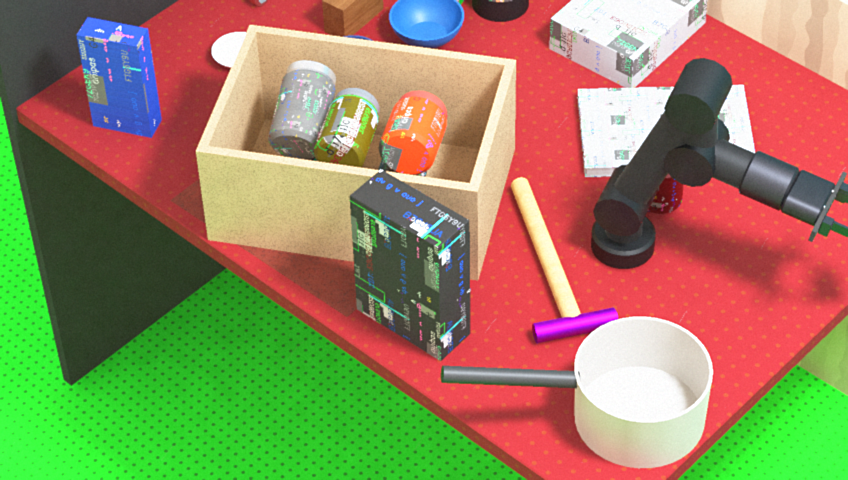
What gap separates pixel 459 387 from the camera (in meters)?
2.755

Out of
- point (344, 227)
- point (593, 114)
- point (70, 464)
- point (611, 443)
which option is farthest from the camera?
point (70, 464)

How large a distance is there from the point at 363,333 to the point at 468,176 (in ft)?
1.056

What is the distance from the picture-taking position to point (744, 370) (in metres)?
2.764

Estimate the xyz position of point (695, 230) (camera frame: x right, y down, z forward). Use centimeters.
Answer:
(37.3, -1.3, 293.9)

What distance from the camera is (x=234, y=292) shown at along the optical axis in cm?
372.9

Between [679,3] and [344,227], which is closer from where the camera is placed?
[344,227]

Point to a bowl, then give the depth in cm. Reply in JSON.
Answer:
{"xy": [426, 21], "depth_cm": 324.7}

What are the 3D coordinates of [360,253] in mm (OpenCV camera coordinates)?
(-82, 17, 2760)

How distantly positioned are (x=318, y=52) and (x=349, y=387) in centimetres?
77.7

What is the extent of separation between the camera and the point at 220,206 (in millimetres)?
2891

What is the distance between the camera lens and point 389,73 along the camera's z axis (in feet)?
9.801

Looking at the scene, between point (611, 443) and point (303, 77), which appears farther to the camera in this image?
point (303, 77)

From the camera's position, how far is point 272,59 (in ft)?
9.902

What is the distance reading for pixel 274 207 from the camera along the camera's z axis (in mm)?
2868

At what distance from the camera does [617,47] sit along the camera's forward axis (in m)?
3.112

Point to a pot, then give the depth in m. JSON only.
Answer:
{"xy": [625, 390], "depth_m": 2.741}

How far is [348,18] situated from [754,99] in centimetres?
61.5

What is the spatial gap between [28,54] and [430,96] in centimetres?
61.1
